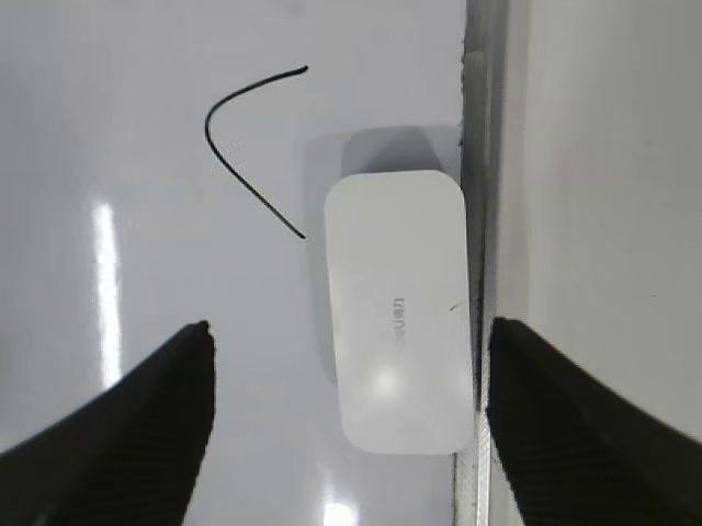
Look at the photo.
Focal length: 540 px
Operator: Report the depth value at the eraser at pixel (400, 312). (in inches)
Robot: about 10.0 in
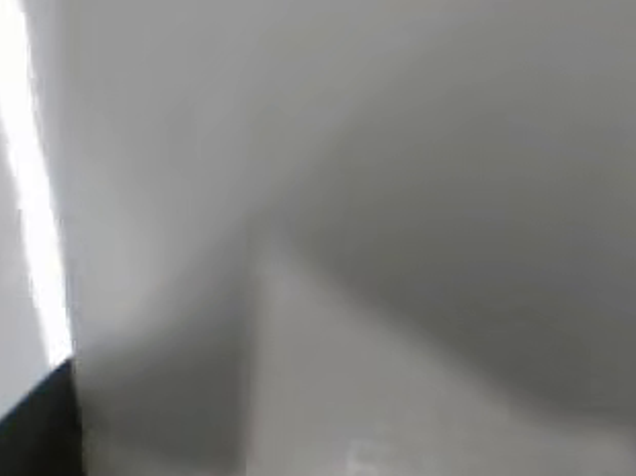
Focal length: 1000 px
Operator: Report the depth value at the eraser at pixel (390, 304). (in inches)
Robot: about 3.6 in
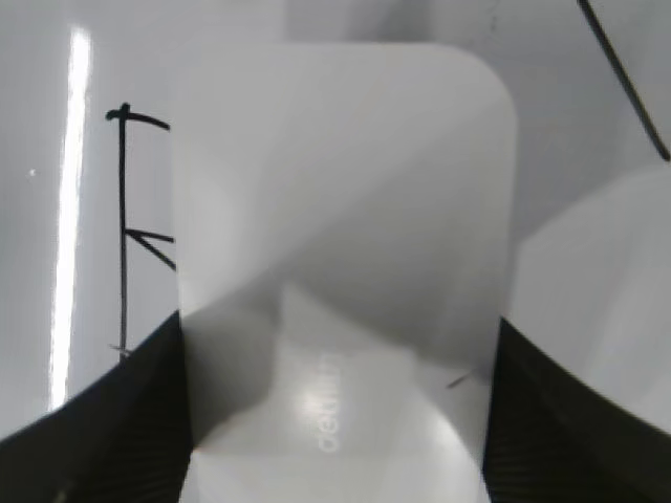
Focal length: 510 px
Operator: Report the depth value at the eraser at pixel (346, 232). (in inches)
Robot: about 3.5 in
